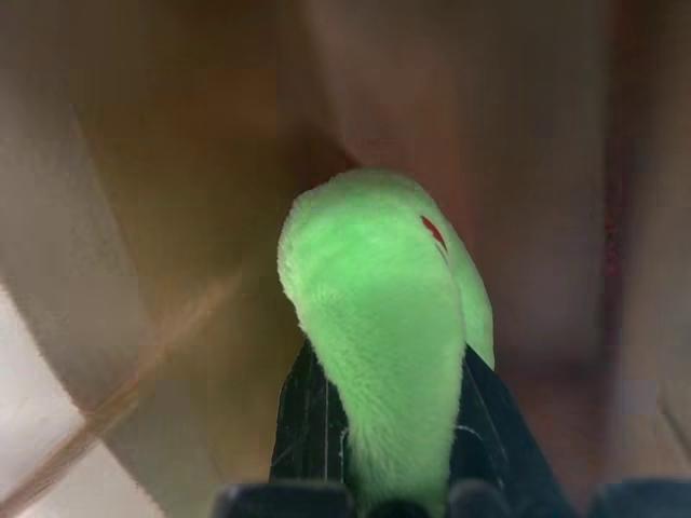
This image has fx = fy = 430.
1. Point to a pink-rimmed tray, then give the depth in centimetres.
Not in the image
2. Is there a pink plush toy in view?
No
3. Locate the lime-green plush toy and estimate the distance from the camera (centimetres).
column 379, row 313, 6.7 cm
